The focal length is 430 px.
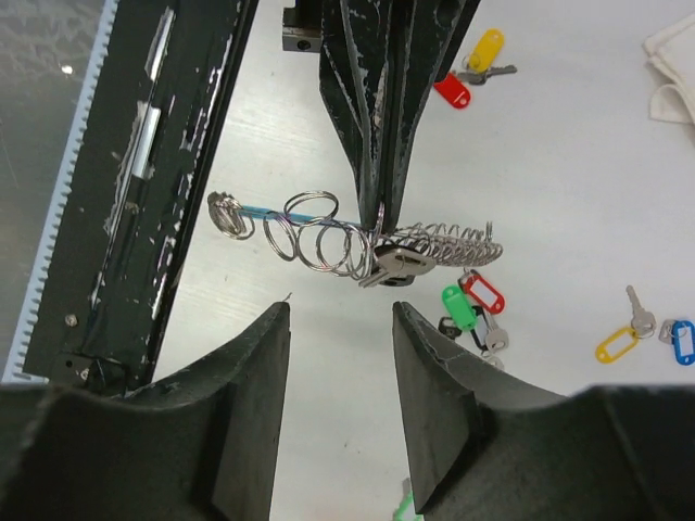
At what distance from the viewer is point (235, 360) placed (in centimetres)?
9.1

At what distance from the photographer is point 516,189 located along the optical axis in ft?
1.42

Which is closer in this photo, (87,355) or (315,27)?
(315,27)

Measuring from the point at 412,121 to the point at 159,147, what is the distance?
1.135 feet

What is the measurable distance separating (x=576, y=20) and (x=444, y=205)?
0.24 meters

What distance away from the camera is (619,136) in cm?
43.6

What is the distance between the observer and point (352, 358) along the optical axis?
430 mm

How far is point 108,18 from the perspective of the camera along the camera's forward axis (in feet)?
1.35

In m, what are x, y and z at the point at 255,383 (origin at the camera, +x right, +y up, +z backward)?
(-0.019, -0.025, -0.087)

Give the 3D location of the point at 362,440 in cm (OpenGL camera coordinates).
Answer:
(1.5, -18.2, -43.2)

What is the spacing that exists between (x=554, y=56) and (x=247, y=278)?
38.7cm

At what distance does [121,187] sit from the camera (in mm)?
414

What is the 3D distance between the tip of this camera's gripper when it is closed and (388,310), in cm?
28.6

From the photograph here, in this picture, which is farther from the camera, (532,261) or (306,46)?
(532,261)

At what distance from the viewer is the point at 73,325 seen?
1.348ft

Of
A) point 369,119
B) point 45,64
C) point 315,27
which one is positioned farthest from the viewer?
point 45,64

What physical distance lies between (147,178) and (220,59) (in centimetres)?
13.9

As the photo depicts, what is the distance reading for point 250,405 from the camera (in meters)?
0.08

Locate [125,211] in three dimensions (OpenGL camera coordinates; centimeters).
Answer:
(-22.0, 5.0, -41.7)

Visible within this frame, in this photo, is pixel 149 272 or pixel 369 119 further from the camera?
pixel 149 272

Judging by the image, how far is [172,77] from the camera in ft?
1.36

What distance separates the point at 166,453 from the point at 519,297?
43.3cm

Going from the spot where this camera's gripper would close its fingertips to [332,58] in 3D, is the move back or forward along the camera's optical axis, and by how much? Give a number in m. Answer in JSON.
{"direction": "forward", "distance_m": 0.022}

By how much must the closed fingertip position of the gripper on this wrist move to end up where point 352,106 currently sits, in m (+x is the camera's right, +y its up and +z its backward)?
(0.004, 0.077, -0.016)

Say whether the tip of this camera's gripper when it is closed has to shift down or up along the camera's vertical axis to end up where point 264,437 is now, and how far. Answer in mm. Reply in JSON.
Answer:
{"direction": "down", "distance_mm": 24}

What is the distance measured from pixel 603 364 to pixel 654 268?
114 millimetres

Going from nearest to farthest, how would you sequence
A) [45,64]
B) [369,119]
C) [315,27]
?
1. [369,119]
2. [315,27]
3. [45,64]
